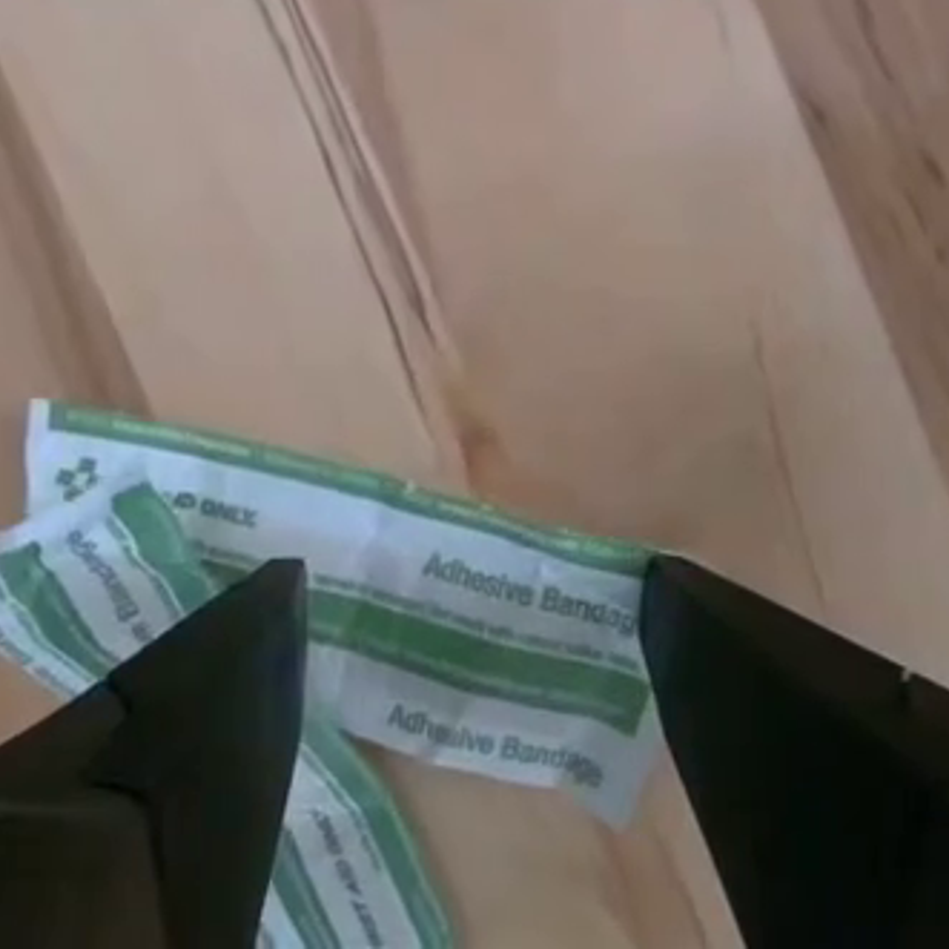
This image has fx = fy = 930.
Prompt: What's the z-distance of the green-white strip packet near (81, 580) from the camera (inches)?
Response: 5.2

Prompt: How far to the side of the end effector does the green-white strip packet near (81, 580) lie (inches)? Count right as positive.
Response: -2.2

